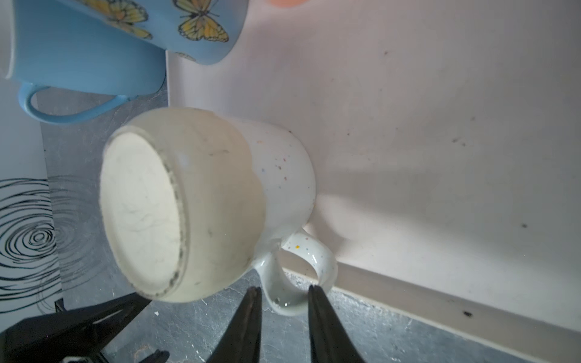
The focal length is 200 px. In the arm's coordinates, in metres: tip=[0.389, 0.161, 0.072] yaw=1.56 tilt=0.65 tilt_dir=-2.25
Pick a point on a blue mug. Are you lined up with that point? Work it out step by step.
Blue mug: pixel (196, 28)
Going straight down, the gripper lands at: (287, 289)
Gap right in the image ≈ -0.077 m
Gap up in the image ≈ 0.143 m
Image right, in the arm's axes = (cos(yaw), sin(yaw)) = (cos(1.56), sin(1.56)) = (0.011, 1.000)
Image up, in the arm's axes = (-sin(yaw), cos(yaw)) = (-1.000, 0.011)
Move = gap right × image right + gap up × image up = -0.077 × (0.011, 1.000) + 0.143 × (-1.000, 0.011) = (-0.144, -0.075) m
Goal = tip + move = (0.389, 0.161) + (-0.144, -0.075) = (0.245, 0.086) m
Distance to move = √((-0.144)² + (-0.075)²) = 0.162 m
Lined up (within 0.02 m)? 0.162 ≥ 0.02, so no
